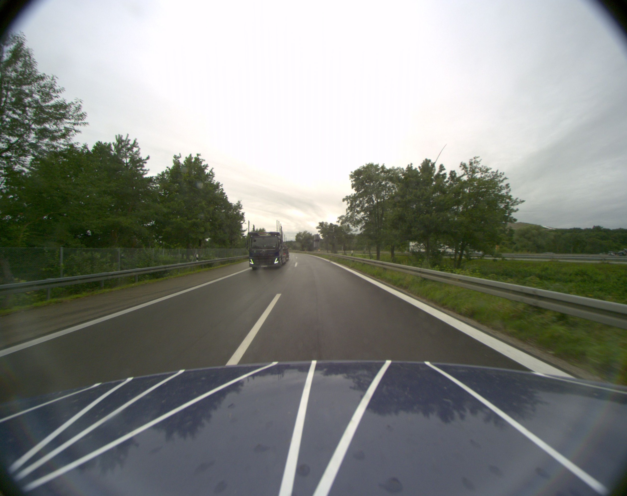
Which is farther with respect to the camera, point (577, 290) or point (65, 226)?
point (577, 290)

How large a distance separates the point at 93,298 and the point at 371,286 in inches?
440

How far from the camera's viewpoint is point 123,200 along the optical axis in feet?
50.9

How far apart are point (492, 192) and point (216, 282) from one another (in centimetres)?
2258

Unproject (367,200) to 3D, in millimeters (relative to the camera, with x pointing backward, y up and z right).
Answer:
(-31259, 7034, 7518)

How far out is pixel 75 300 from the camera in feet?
26.2

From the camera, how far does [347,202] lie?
1215 inches

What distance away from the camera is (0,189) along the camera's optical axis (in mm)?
9781

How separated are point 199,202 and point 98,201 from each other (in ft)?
42.6

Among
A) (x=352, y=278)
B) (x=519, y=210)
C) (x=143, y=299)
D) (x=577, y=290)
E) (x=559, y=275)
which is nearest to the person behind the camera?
(x=143, y=299)

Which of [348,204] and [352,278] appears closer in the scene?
[352,278]

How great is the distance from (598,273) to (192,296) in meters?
36.3

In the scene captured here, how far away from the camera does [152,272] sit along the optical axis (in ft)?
41.1

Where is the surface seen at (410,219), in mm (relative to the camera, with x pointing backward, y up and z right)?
(-14990, 2135, 6518)

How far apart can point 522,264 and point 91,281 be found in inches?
1667

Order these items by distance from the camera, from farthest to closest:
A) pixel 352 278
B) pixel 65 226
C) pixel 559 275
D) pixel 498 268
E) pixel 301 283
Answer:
pixel 498 268 > pixel 559 275 > pixel 65 226 > pixel 352 278 > pixel 301 283

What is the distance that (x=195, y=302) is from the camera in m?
7.29

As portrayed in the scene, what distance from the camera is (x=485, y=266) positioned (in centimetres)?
3276

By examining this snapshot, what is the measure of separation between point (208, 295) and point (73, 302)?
4.65 m

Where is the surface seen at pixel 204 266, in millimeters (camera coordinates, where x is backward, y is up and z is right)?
(-20478, -1498, -10270)

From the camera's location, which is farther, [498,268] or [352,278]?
[498,268]

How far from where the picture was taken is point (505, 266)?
30765 millimetres

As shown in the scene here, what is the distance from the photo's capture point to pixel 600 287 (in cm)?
2087
